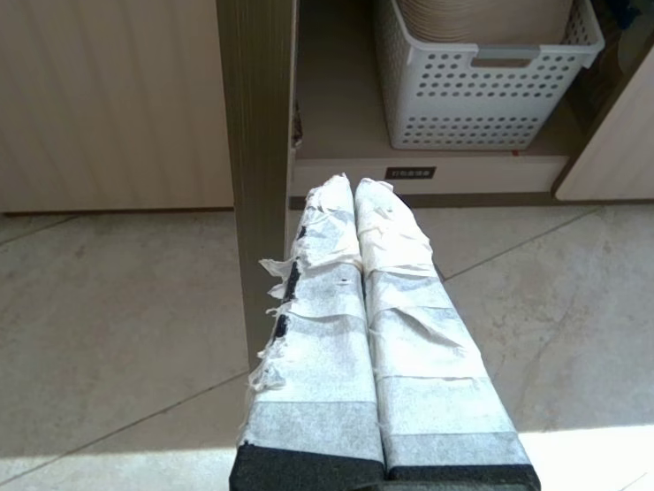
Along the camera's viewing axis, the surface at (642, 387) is 77.1 centimetres out.
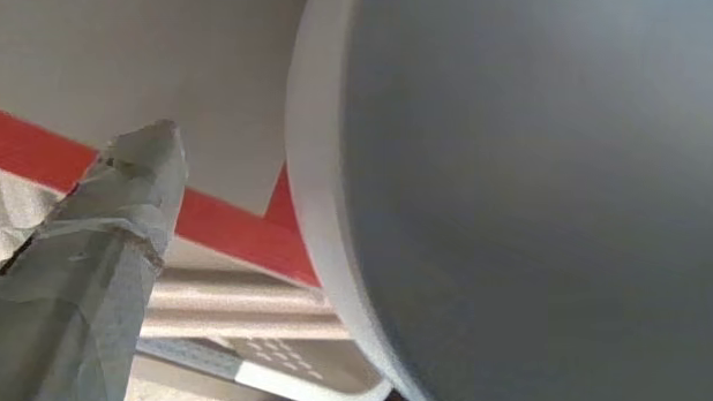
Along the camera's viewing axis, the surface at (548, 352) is 13.4 centimetres out.
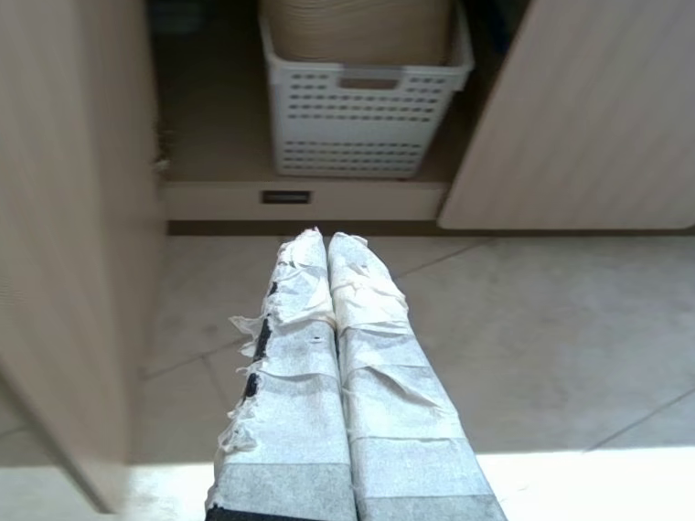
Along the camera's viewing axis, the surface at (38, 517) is 61.4 centimetres out.
